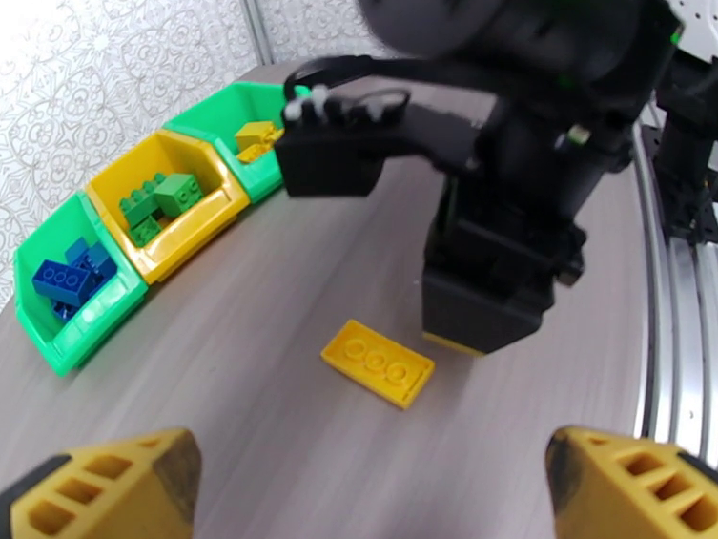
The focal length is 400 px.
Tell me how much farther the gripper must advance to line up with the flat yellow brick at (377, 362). 12.7 centimeters
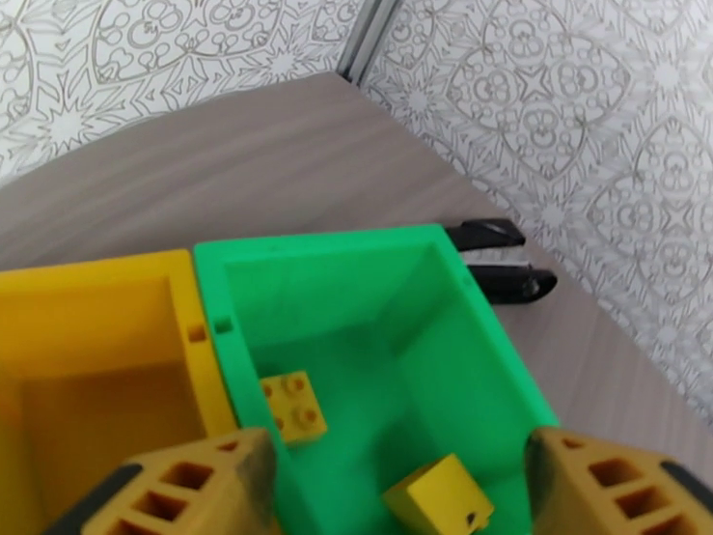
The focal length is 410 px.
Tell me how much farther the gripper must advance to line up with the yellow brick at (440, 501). 2.8 centimeters
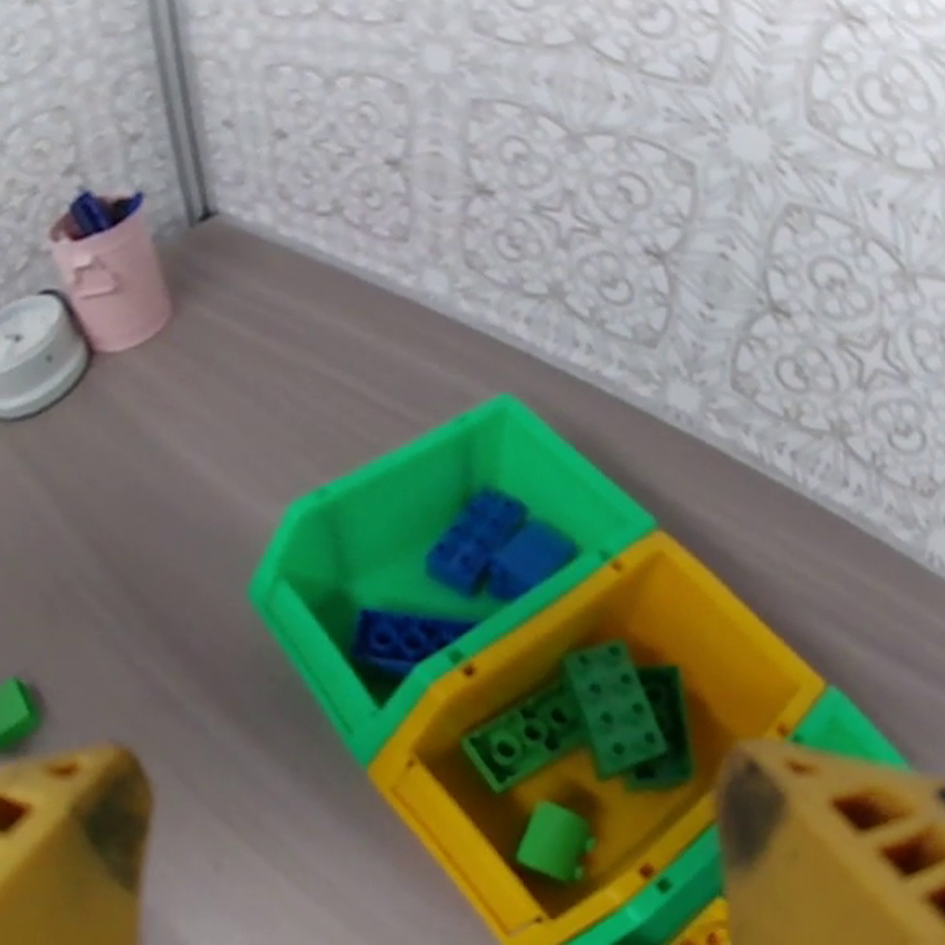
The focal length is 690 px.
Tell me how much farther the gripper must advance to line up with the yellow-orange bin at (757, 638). 15.6 centimeters
